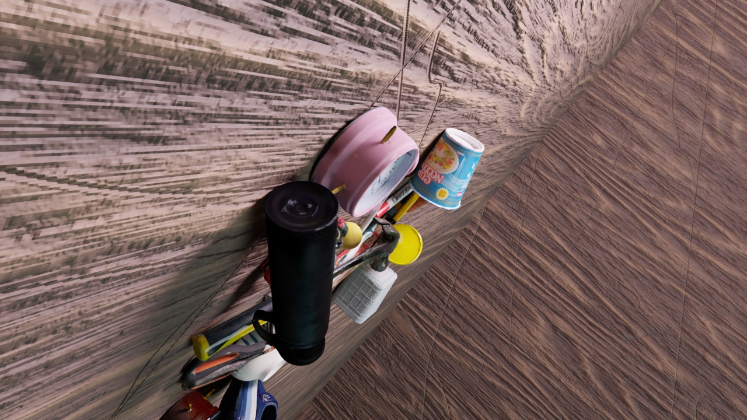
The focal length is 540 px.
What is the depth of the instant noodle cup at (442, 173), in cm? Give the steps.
Edges: (465, 132), (429, 203)
True span across the line of sight ≈ 13.1 cm
Span in the image = sqrt((465 - 429)^2 + (203 - 132)^2) = 80 px
Depth = focal length * true span / span in the image = 540 * 13.1 / 80 = 88.4 cm
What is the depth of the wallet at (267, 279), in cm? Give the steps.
Edges: (261, 297), (336, 258)
True span across the line of sight ≈ 12.7 cm
Span in the image = sqrt((336 - 261)^2 + (297 - 258)^2) = 85 px
Depth = focal length * true span / span in the image = 540 * 12.7 / 85 = 80.7 cm
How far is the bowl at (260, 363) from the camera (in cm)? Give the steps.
Edges: (232, 375), (285, 361)
True span across the line of sight ≈ 8.7 cm
Span in the image = sqrt((285 - 232)^2 + (375 - 361)^2) = 55 px
Depth = focal length * true span / span in the image = 540 * 8.7 / 55 = 85.4 cm
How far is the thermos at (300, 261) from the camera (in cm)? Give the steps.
Edges: (305, 181), (288, 363)
True span across the line of sight ≈ 19.5 cm
Span in the image = sqrt((305 - 288)^2 + (363 - 181)^2) = 183 px
Depth = focal length * true span / span in the image = 540 * 19.5 / 183 = 57.5 cm
